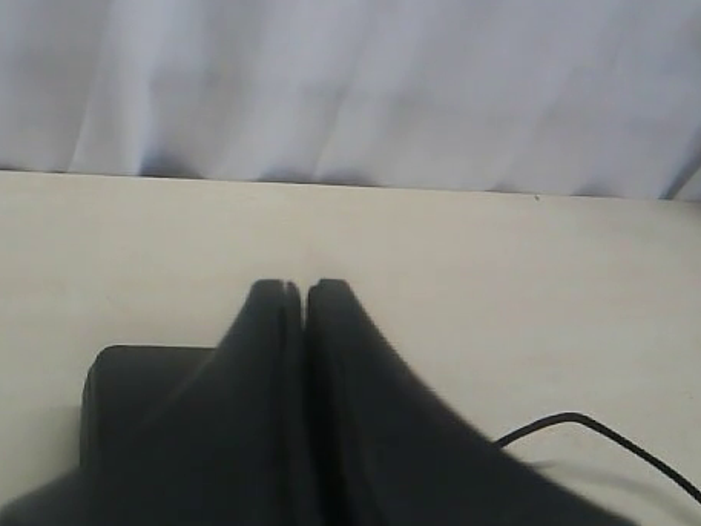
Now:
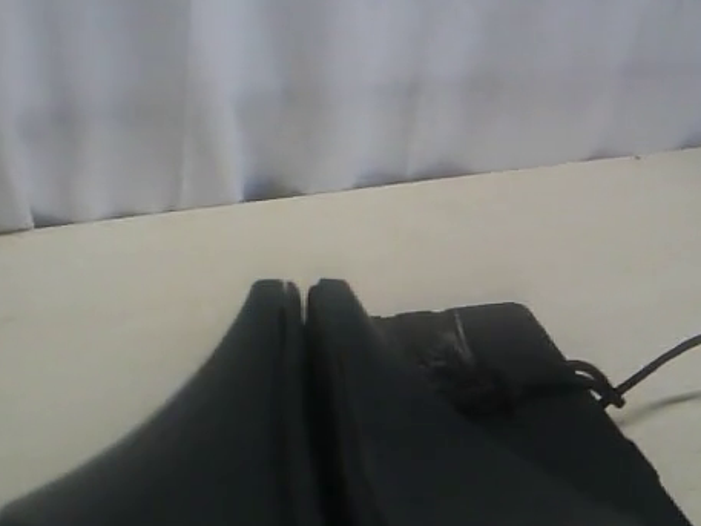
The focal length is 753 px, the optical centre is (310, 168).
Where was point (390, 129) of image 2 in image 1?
[307, 129]
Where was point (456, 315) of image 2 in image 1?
hidden
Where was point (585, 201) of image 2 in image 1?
[480, 236]
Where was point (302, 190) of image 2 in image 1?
[205, 174]
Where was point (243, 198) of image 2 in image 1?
[140, 172]
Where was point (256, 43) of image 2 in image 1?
[186, 19]
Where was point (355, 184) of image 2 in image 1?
[261, 177]
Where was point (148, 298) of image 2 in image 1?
[13, 271]
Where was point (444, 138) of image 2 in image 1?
[359, 148]
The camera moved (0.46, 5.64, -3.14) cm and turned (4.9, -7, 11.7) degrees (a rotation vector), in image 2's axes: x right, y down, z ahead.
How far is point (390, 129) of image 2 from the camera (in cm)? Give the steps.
Same point in image 1: (307, 129)
Lens distortion: small
Without the rotation = (307, 129) rotated by (-4.9, 7, -11.7) degrees = (397, 185)
Parallax in y = 185 - 129 = 56 px
Pixels from centre = 185 - 168 = 17 px
Depth = (focal length * move down - pixels from centre * move ahead) / parallax = (753 * 5.64 - 17 * (-3.14)) / 56 = (4246.92 - (-53.38)) / 56 = 4300.3 / 56 = 76.8 cm
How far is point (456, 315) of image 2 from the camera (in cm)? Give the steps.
Same point in image 1: hidden, so can't triangulate
Depth: about 50.6 cm
